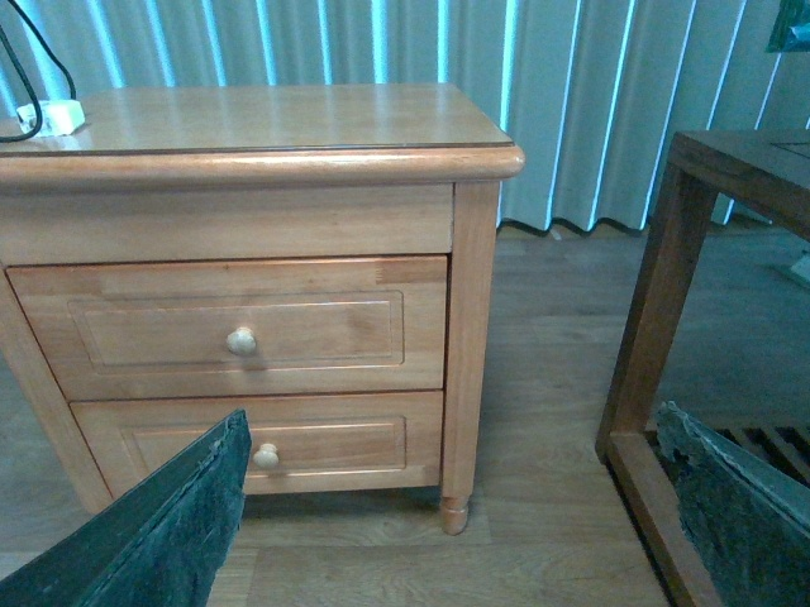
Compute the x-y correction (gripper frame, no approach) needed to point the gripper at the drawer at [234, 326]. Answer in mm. left 166 mm, then down 174 mm
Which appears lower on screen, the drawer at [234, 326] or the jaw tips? the jaw tips
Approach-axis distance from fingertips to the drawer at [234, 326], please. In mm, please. 314 mm
